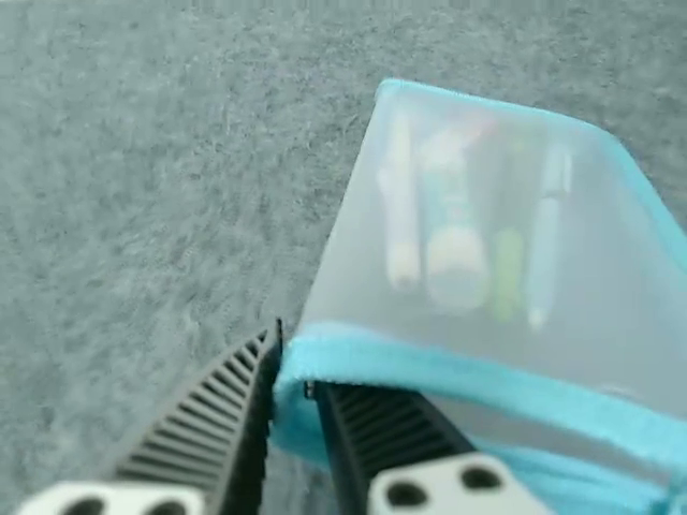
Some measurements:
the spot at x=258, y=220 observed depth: 218 millimetres
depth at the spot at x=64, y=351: 192 millimetres
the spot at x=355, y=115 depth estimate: 246 millimetres
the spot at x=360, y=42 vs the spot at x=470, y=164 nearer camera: the spot at x=470, y=164
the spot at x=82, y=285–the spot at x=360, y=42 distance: 191 millimetres
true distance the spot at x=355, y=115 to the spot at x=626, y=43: 157 millimetres
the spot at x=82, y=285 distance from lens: 206 millimetres
